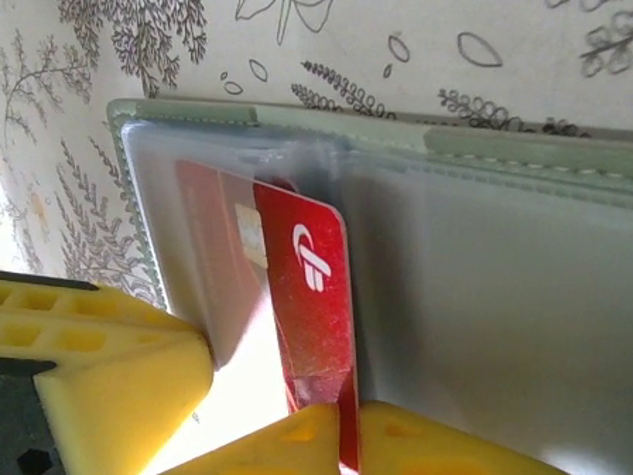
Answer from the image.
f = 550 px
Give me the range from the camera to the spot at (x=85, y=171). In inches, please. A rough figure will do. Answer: 8 inches
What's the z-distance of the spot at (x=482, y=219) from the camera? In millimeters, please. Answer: 72 millimeters
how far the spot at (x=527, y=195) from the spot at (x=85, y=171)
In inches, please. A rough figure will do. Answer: 7 inches
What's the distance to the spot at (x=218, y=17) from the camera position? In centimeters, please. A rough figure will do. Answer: 11 centimeters
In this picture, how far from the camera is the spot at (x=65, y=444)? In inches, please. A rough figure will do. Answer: 4 inches
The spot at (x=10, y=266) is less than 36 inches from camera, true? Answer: yes
